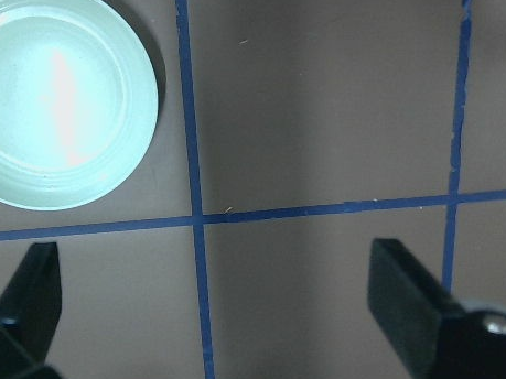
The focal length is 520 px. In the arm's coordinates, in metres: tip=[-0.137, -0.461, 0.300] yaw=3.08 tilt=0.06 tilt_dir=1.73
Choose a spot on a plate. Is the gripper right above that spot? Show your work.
Plate: at (39, 89)
Going straight down, the gripper lands at: (193, 81)
Offset right in the image ≈ -0.133 m
Offset up in the image ≈ -0.004 m
Image right, in the arm's axes = (cos(yaw), sin(yaw)) = (cos(3.08), sin(3.08)) = (-0.998, 0.062)
Image up, in the arm's axes = (-sin(yaw), cos(yaw)) = (-0.062, -0.998)
Move = offset right × image right + offset up × image up = -0.133 × (-0.998, 0.062) + (-0.004) × (-0.062, -0.998) = (0.133, -0.004) m
New position = tip + move = (-0.137, -0.461) + (0.133, -0.004) = (-0.004, -0.465) m
Distance to move = √(0.133² + (-0.004)²) = 0.133 m
Lined up (within 0.02 m)? 0.133 ≥ 0.02, so no
